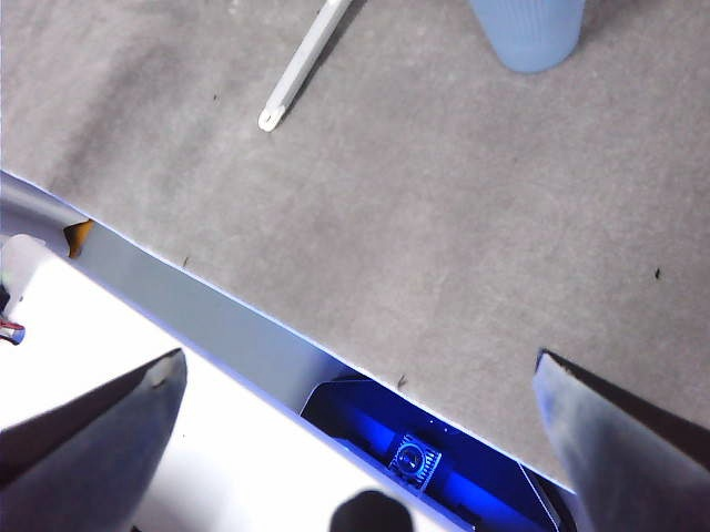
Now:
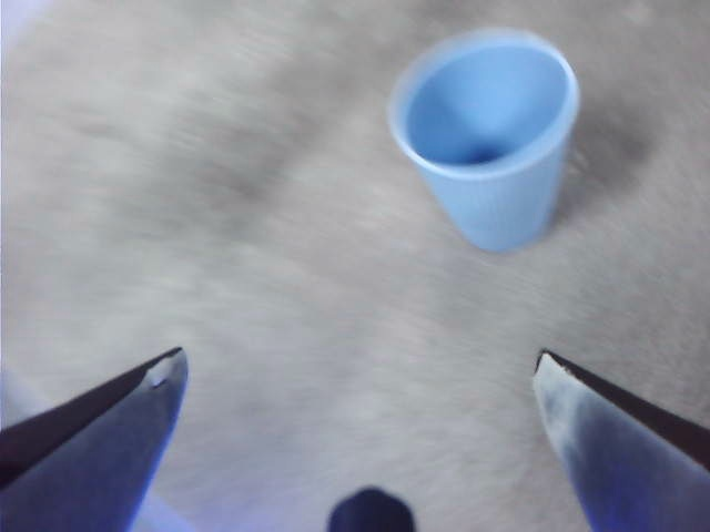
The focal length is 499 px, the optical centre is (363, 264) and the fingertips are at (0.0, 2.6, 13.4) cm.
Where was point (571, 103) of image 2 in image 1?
out of view
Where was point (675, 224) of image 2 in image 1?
[697, 30]
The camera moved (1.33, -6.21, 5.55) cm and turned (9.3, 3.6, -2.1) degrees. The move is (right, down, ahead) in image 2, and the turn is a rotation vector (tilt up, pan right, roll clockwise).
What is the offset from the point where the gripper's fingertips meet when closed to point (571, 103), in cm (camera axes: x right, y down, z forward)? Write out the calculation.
In image 1: out of view, so can't triangulate
Estimated depth ≈ 21.6 cm
Right of the camera = (x - centre x) × depth / focal length = (571 - 363) × 21.6 / 499 = 9.0 cm
Down from the camera = (y - centre y) × depth / focal length = (103 - 264) × 21.6 / 499 = -7.0 cm
Offset = (right, down, depth) - fingertips = (9.0, -7.0, 21.6) - (0.0, 2.6, 13.4) = (9.0, -9.6, 8.2) cm
Is that point where the fingertips would close? no
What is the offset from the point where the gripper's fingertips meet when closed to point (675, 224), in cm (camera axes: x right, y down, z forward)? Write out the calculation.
In image 1: (697, 30)
Lens distortion: small
With the camera's turn undone = (697, 30) rotated by (-9.3, -3.6, 2.1) degrees = (643, 140)
Shift in y = 140 - 224 = -84 px
Pixels from centre = 140 - 264 = -124 px
Depth = (focal length × move down - pixels from centre × move ahead) / shift = (499 × (-6.21) - (-124) × 5.55) / (-84) = (-3098.79 - (-688.2)) / (-84) = -2410.59 / (-84) = 28.7 cm
Right of the camera = (x - centre x) × depth / focal length = (675 - 363) × 28.7 / 499 = 17.9 cm
Down from the camera = (y - centre y) × depth / focal length = (224 - 264) × 28.7 / 499 = -2.3 cm
Offset = (right, down, depth) - fingertips = (17.9, -2.3, 28.7) - (0.0, 2.6, 13.4) = (17.9, -4.9, 15.3) cm
Is that point where the fingertips would close? no
